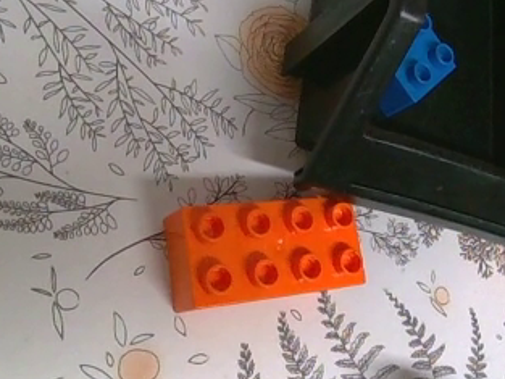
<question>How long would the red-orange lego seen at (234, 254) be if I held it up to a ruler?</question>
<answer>roughly 6.5 cm</answer>
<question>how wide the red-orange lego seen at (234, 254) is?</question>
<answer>roughly 3.0 cm</answer>
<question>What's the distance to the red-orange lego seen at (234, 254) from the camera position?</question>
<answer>roughly 19.7 cm</answer>
